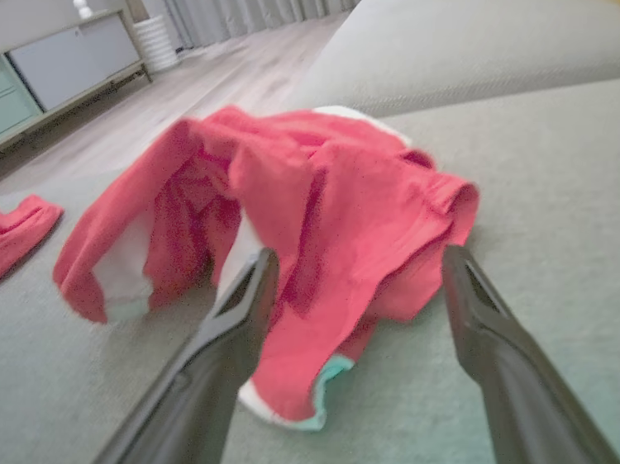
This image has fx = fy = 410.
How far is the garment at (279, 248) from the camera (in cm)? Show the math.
Real span ≈ 13.2 cm
Edges: (132, 165), (406, 320)
Span in the image = √((406 − 132)² + (320 − 165)²) = 315 px
Depth = focal length × real span / span in the image = 410 × 13.2 / 315 = 17.2 cm
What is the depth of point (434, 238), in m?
0.195
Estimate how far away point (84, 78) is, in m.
2.293
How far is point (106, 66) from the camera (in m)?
2.438
